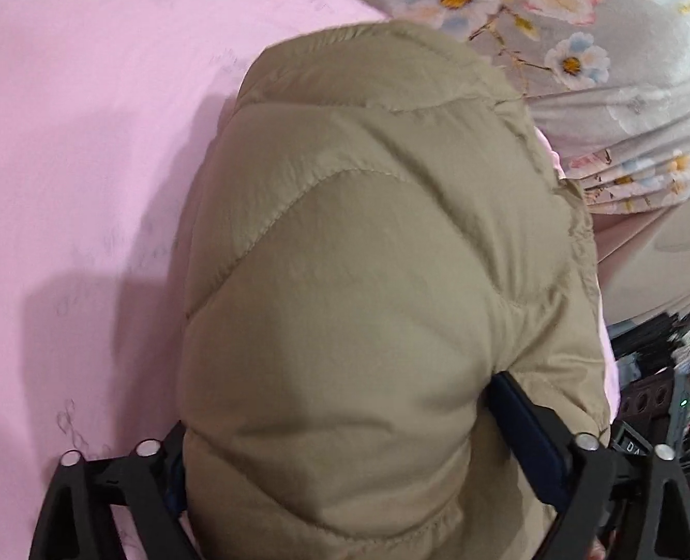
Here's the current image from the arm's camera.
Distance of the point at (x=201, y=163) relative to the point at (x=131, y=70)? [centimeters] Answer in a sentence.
Between the point at (x=131, y=70) and the point at (x=201, y=163), the distance is 11.9 centimetres.
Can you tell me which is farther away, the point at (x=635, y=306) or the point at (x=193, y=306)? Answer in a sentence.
Between the point at (x=635, y=306) and the point at (x=193, y=306), the object deeper in the scene is the point at (x=635, y=306).
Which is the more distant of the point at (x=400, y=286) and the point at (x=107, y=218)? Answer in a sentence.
Of the pair the point at (x=400, y=286) and the point at (x=107, y=218), the one farther out is the point at (x=107, y=218).
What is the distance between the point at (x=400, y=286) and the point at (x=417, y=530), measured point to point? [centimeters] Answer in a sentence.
The point at (x=417, y=530) lies at a distance from the point at (x=400, y=286) of about 7.4 centimetres.
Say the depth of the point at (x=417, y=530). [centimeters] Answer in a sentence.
The z-distance from the camera to the point at (x=417, y=530) is 7.2 centimetres.
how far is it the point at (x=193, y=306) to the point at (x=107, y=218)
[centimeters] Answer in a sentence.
The point at (x=107, y=218) lies at a distance from the point at (x=193, y=306) of about 9.5 centimetres.
